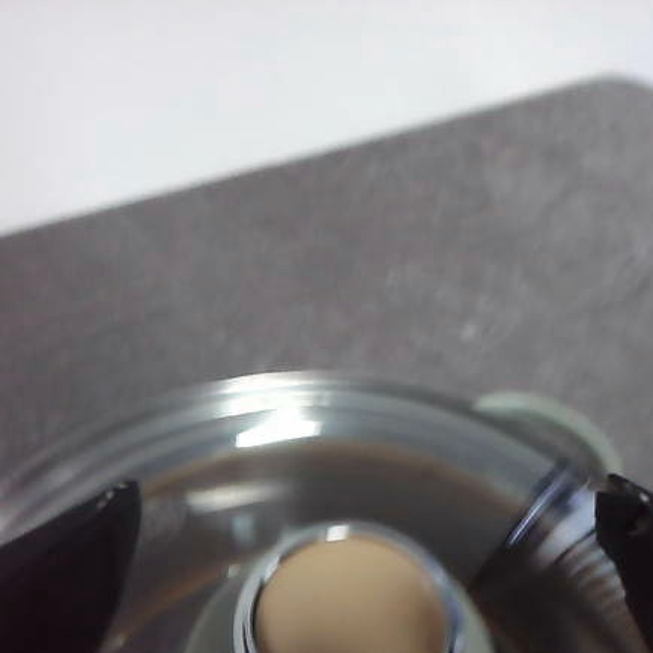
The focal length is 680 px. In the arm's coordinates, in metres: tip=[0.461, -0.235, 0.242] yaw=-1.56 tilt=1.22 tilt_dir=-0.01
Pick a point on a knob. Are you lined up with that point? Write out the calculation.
Knob: pixel (348, 626)
Spot straight below the gripper: (362, 586)
Gap right in the picture ≈ -0.002 m
Gap up in the picture ≈ -0.009 m
Picture right, in the arm's axes = (cos(yaw), sin(yaw)) = (cos(-1.56), sin(-1.56)) = (0.011, -1.000)
Picture up, in the arm's axes = (-sin(yaw), cos(yaw)) = (1.000, 0.011)
Move = gap right · picture right + gap up · picture up = -0.002 · (0.011, -1.000) + (-0.009) · (1.000, 0.011) = (-0.009, 0.002) m
New position = tip + move = (0.461, -0.235) + (-0.009, 0.002) = (0.452, -0.233) m
Length of the move = √((-0.009)² + 0.002²) = 0.009 m
Lined up (within 0.02 m)? 0.009 < 0.02, so yes
